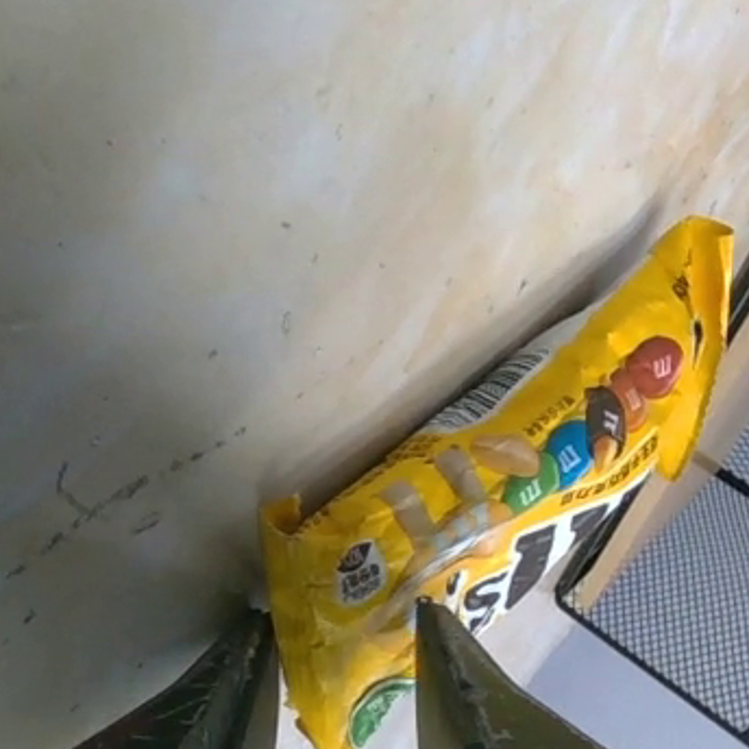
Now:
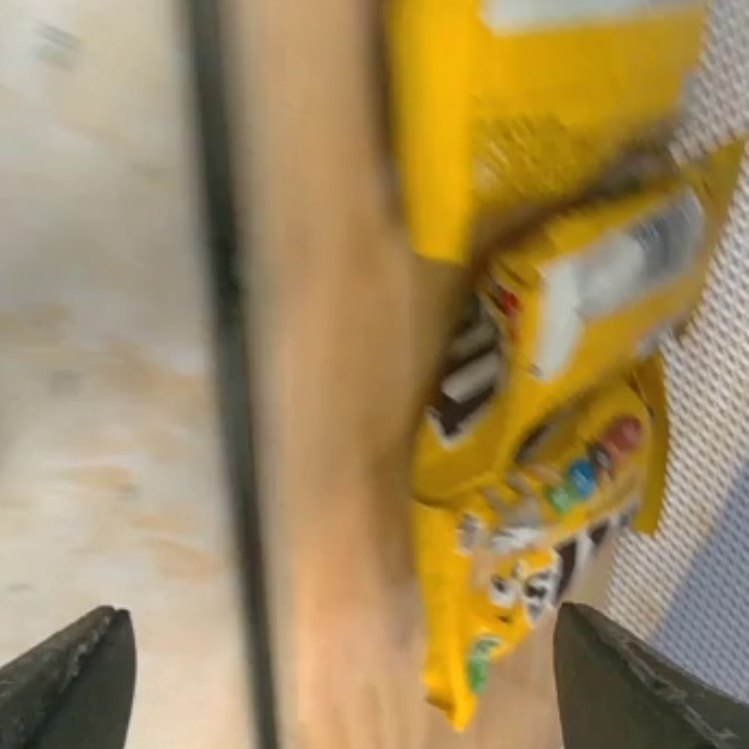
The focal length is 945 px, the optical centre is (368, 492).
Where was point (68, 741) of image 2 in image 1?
on the gripper
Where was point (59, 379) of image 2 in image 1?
out of view
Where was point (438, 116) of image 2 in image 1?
out of view
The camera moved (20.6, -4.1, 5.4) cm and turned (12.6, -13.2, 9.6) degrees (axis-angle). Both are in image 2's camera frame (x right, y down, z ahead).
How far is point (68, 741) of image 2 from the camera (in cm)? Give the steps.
Match in image 1: it moves with the camera, so can't triangulate
Depth by eye ≈ 11.3 cm
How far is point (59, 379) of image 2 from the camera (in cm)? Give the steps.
Match in image 1: out of view, so can't triangulate
Depth by eye ≈ 17.2 cm
